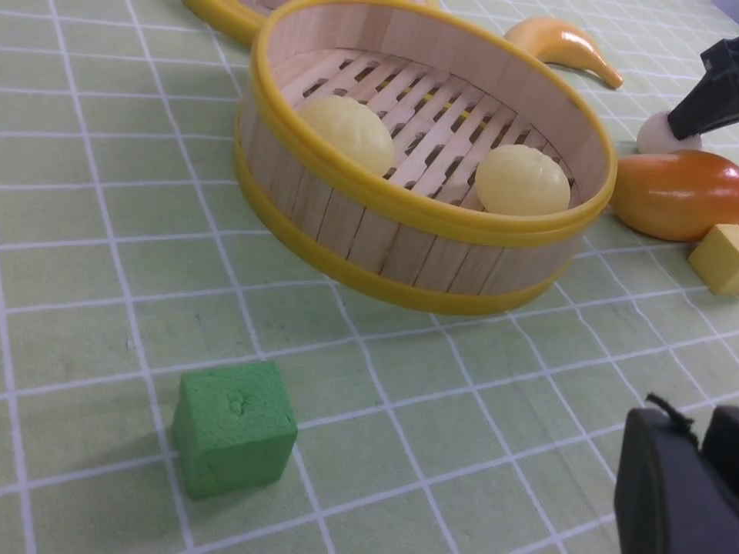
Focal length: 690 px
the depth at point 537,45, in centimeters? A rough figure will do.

Approx. 59 centimetres

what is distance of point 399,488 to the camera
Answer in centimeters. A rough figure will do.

Approx. 29 centimetres

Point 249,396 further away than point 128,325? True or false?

False

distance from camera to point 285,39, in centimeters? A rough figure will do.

Approx. 41 centimetres

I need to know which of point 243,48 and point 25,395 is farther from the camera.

Point 243,48

